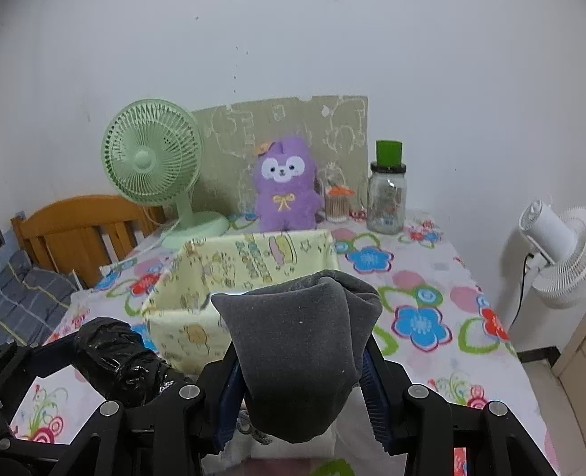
Q: Would you say the spot at pixel (85, 198) lies more than 60 centimetres from where the camera is?
A: yes
Q: The spot at pixel (322, 462) or the spot at pixel (370, 79): which one is nearer the camera?
A: The spot at pixel (322, 462), it seems.
Q: Is the spot at pixel (307, 416) nearer the camera than the spot at pixel (413, 365) is?
A: yes
Q: From where this photo was taken, how far away is the spot at pixel (244, 469)? I need it in cm.
A: It's 17.4 centimetres away.
Q: Camera-to-spot at pixel (276, 88) range? I need it in cm.
A: Around 57.4 centimetres.
